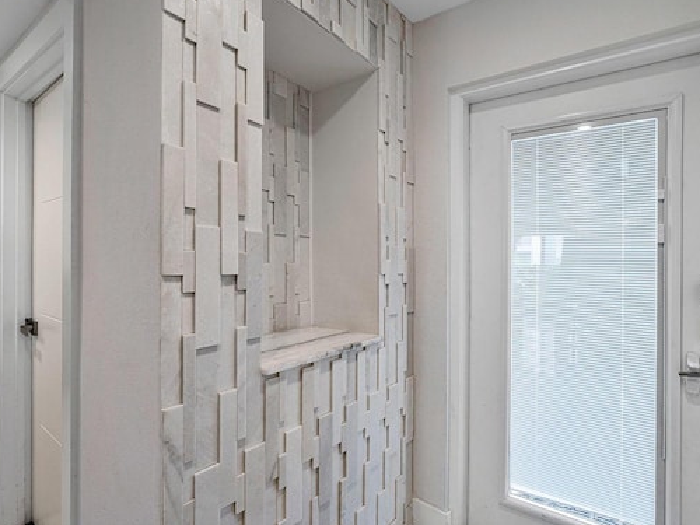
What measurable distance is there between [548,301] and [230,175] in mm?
1375

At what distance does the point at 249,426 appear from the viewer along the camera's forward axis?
1.17 metres

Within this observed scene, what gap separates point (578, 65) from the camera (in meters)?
1.57

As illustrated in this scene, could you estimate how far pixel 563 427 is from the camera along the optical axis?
1724mm

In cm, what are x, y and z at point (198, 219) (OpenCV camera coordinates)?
(-37, -11, 103)

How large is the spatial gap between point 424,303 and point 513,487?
2.91 feet

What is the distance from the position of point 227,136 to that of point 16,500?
204cm

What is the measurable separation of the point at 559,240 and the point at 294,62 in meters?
1.30

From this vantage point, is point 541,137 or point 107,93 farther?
point 541,137

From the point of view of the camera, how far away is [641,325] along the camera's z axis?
1.55 metres

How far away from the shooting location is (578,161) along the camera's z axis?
65.7 inches

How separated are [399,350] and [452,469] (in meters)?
0.60

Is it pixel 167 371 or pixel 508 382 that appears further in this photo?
pixel 508 382

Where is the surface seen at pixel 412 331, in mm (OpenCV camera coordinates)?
(293, 323, 1964)

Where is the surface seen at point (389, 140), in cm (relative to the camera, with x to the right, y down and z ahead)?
(17, -53, 180)

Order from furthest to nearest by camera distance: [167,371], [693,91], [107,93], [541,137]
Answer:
1. [541,137]
2. [693,91]
3. [107,93]
4. [167,371]

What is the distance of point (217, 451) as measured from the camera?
1072mm

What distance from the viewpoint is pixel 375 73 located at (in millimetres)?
1732

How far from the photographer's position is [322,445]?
1.45 m

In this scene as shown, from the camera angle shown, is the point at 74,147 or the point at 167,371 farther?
the point at 74,147

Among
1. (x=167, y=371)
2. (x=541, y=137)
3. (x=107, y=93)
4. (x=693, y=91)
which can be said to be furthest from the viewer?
(x=541, y=137)

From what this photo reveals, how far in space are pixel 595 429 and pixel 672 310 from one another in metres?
0.55

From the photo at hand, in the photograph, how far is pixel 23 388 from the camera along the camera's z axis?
1922 millimetres
